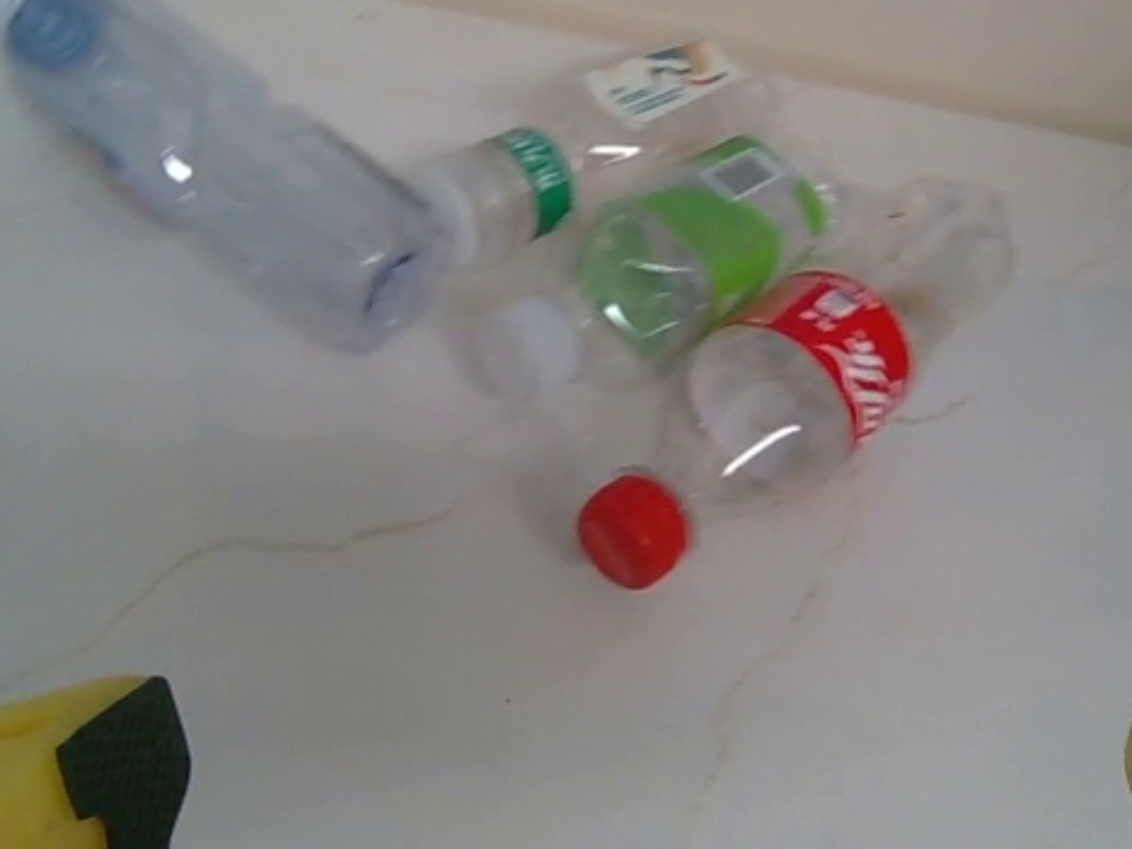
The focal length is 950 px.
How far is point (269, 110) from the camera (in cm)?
31.1
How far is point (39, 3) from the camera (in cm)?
31.5
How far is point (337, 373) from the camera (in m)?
0.31
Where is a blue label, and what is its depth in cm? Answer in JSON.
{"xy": [52, 30], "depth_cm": 31.6}
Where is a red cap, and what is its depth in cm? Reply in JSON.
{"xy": [632, 526], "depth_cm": 25.9}
